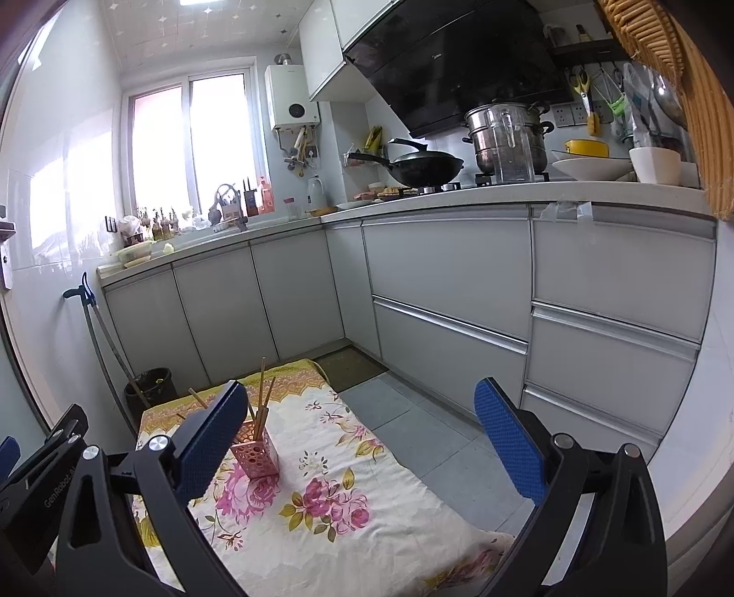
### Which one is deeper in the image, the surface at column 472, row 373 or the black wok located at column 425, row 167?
The black wok located at column 425, row 167.

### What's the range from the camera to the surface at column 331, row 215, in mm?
1293 millimeters.

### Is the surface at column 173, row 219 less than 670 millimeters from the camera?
No.

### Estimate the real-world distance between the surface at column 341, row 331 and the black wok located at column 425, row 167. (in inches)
39.6 inches.

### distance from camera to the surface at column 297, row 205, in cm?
184.4 centimeters.

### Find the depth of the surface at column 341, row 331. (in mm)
1630 millimeters.

